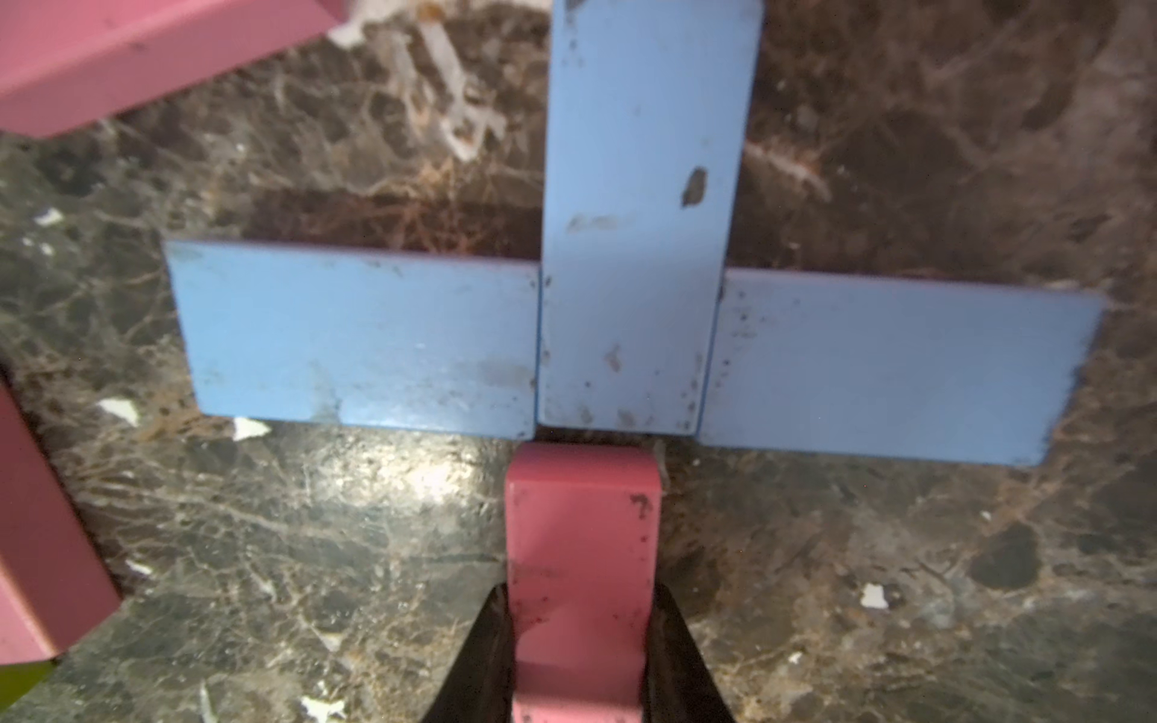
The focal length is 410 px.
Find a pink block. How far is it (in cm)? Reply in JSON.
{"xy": [90, 56], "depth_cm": 5.8}
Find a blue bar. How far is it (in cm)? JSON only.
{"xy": [652, 66], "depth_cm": 5.6}
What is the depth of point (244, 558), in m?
0.098
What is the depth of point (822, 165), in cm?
7.2
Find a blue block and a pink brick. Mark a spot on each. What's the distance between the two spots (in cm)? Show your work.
Blue block: at (886, 367), depth ≈ 6.7 cm
Pink brick: at (584, 495), depth ≈ 7.2 cm
Offset in the image plane ≈ 5.4 cm
Depth offset = 7.2 - 6.7 = 0.5 cm
Straight-line distance = sqrt(offset in the image plane^2 + depth offset^2) = sqrt(5.4^2 + 0.5^2) = 5.4 cm
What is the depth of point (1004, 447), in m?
0.070
